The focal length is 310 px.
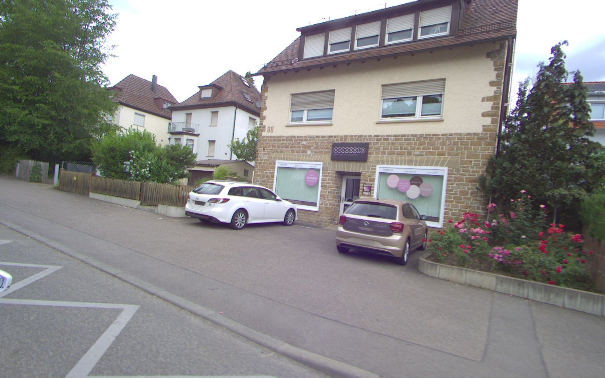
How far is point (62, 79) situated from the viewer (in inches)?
736

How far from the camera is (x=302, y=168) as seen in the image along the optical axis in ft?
47.2

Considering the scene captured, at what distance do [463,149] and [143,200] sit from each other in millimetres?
11870

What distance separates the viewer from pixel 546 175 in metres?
8.63

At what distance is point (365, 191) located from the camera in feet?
40.8

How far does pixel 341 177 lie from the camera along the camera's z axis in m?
13.6

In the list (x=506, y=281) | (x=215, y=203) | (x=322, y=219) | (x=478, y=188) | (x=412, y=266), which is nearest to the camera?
(x=506, y=281)

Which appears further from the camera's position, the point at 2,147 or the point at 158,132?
the point at 158,132

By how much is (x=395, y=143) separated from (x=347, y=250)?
18.9ft

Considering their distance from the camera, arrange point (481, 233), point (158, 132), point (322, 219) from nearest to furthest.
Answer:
point (481, 233)
point (322, 219)
point (158, 132)

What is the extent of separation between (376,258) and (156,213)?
8103 mm

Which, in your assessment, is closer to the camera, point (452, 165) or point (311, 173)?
point (452, 165)

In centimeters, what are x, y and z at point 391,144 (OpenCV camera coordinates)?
(339, -197, 1201)

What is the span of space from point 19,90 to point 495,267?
25.3 metres

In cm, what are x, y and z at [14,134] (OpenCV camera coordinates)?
(-1732, -361, 1863)

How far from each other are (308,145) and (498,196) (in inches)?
300

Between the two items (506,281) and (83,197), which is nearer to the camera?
(506,281)

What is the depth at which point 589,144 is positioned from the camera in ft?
27.5

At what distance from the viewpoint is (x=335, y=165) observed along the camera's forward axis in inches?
520

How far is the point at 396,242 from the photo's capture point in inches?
268

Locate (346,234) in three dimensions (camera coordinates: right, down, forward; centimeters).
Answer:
(100, 83, 730)

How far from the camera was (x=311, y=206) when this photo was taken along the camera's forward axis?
45.2ft

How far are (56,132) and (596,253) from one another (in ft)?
80.6
